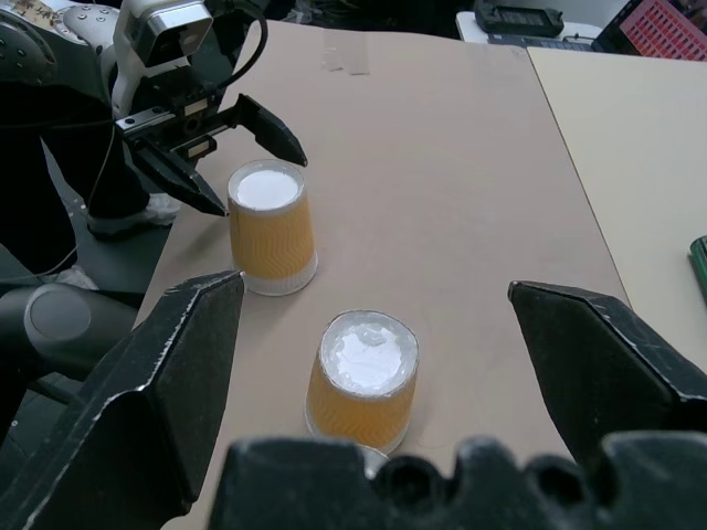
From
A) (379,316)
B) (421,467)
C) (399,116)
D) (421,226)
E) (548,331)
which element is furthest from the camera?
(399,116)

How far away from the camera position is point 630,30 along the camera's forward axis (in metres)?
0.931

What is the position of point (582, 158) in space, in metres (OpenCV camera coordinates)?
(0.265, -0.119, 0.488)

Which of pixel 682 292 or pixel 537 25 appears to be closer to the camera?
pixel 682 292

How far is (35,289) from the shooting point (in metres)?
0.420

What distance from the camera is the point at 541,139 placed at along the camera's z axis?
0.503 metres

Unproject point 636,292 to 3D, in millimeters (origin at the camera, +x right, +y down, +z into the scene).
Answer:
(248, 24, 370)

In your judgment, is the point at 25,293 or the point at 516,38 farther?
the point at 516,38

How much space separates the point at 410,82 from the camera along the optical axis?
0.550 metres

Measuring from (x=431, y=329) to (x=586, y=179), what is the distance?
0.272 m

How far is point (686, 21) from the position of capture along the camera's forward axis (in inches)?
32.10

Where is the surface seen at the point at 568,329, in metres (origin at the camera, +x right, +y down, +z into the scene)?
(0.041, 0.012, 0.080)

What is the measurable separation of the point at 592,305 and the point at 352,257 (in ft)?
0.979

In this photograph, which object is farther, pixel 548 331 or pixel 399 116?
pixel 399 116

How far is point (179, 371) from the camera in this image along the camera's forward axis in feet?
0.211

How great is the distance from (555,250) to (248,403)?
0.969 ft

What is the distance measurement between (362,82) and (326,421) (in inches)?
17.15

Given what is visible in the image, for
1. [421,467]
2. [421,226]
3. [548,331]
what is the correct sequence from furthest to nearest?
[421,226] → [548,331] → [421,467]

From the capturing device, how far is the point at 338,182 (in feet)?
1.389

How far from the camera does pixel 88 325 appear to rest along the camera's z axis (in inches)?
16.96

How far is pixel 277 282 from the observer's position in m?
0.323

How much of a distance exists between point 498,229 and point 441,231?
0.184ft

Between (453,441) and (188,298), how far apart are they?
254 mm
